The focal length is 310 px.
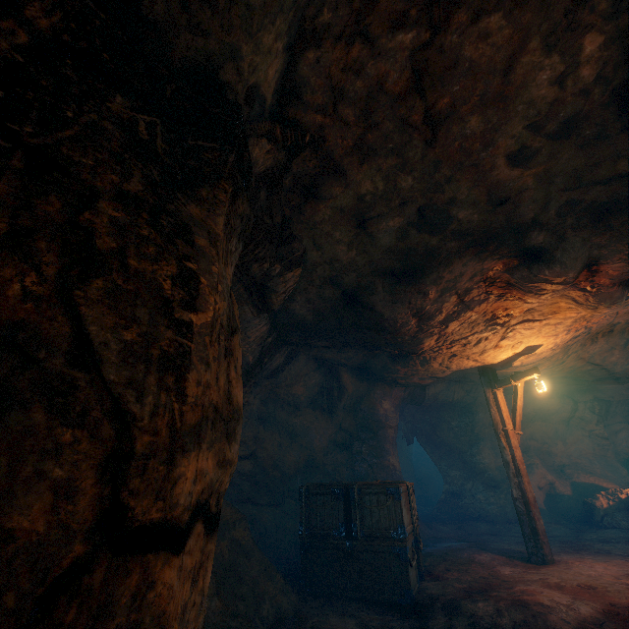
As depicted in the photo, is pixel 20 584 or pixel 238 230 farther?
pixel 238 230

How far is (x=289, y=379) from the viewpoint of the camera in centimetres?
944

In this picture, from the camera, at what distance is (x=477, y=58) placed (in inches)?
114

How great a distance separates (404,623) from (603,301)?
20.7 ft

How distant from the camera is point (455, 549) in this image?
8609 millimetres

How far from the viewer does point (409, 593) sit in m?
5.16

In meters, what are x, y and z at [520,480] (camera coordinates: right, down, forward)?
(5.16, 4.15, 7.88)

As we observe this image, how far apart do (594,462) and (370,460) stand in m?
12.7

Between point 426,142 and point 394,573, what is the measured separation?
21.8 feet

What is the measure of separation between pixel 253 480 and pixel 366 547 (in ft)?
12.5

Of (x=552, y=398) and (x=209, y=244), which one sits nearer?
(x=209, y=244)

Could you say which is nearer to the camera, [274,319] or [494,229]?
[494,229]

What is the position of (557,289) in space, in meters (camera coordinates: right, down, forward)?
(4.16, -0.43, 5.38)

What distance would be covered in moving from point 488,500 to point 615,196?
45.1 ft

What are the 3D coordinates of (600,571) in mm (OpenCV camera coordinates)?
(5755, 5181, 6340)

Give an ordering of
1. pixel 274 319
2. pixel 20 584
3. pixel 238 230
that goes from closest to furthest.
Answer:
1. pixel 20 584
2. pixel 238 230
3. pixel 274 319

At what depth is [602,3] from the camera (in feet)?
8.55

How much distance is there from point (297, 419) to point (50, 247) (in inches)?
388

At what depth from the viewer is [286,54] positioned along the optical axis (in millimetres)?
2738

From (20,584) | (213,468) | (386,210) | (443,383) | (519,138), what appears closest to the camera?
(20,584)

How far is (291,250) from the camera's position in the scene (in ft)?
15.9

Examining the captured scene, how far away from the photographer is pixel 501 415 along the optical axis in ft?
28.3

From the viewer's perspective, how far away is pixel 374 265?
552cm
